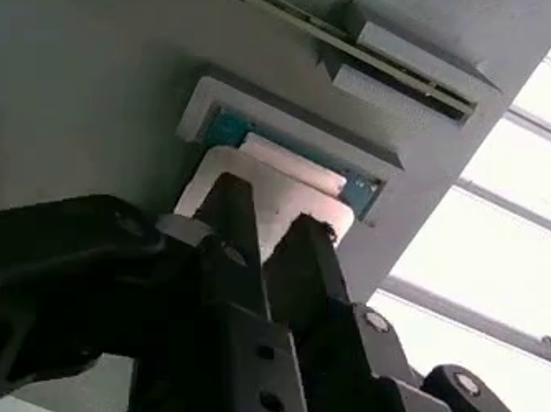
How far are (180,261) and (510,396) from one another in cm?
15.8

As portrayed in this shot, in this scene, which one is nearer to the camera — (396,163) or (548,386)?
(396,163)

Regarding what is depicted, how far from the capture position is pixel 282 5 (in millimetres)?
157

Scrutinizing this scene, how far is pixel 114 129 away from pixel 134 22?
0.093 feet

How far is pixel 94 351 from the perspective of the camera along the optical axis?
10.6 centimetres

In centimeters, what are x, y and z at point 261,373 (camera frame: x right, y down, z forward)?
(-0.2, 2.2, 8.5)

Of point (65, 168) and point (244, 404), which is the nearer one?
point (244, 404)

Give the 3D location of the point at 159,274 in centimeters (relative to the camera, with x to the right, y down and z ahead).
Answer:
(-2.0, 1.2, 11.1)

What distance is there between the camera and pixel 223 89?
0.160m

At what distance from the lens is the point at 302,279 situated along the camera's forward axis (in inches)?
5.40

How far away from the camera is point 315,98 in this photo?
0.567 feet

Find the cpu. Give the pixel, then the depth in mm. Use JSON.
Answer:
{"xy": [274, 172], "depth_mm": 166}

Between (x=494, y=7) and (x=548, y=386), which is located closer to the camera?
(x=494, y=7)

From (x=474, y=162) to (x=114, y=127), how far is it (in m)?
0.100

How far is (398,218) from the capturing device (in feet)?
0.616

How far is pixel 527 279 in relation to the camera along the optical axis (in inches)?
8.18

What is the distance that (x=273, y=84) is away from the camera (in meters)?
0.171

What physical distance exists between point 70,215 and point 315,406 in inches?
2.06
